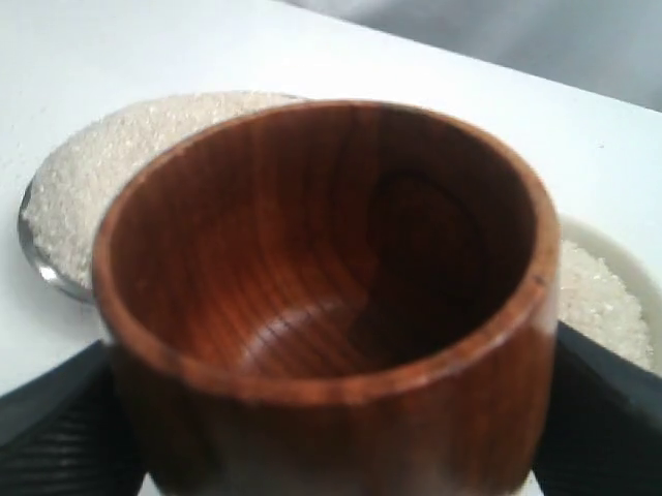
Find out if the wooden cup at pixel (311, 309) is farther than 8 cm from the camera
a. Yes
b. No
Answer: a.
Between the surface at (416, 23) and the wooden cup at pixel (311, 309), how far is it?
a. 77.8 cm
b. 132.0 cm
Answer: a.
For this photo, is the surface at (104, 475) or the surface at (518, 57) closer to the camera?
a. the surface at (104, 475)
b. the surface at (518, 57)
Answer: a.
